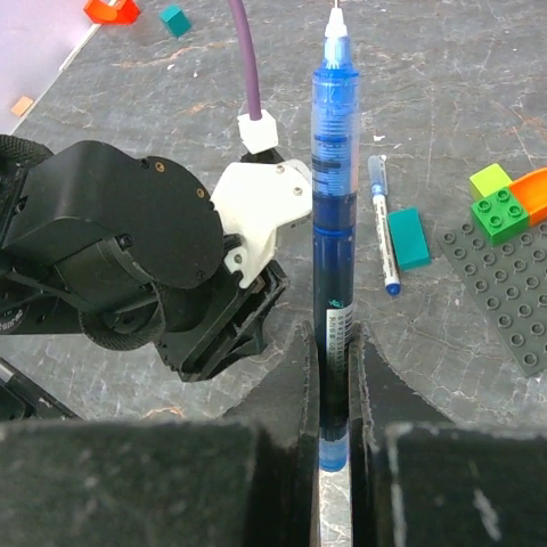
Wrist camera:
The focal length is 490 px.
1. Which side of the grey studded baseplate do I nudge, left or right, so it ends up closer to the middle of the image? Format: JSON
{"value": "right"}
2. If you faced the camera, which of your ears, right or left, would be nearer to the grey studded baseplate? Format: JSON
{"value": "left"}
